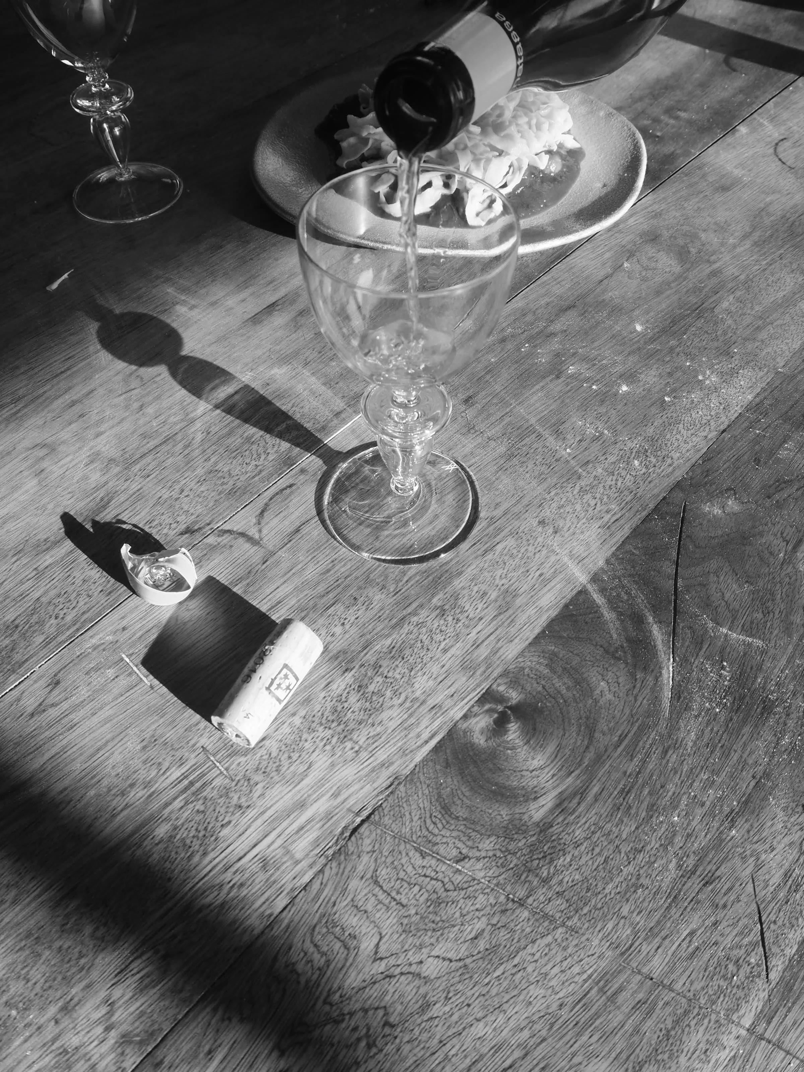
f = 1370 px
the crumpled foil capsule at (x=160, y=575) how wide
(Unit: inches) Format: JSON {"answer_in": 1.1}
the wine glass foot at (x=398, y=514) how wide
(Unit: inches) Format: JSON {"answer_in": 2.4}
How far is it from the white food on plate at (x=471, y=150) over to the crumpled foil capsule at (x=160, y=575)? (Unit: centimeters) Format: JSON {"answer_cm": 23.9}
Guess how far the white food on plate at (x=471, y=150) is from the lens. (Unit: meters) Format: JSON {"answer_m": 0.600}
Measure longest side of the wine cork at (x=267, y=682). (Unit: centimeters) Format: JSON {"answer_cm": 4.6}
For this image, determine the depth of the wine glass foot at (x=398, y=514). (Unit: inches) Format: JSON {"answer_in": 20.9}
